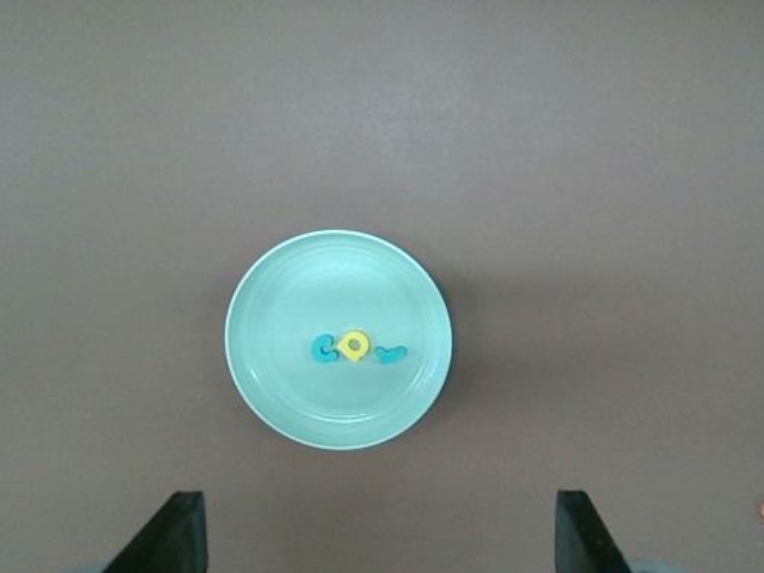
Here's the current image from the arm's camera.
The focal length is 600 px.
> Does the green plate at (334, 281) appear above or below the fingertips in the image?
above
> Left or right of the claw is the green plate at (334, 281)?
left
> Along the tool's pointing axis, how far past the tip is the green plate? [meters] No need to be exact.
roughly 0.37 m
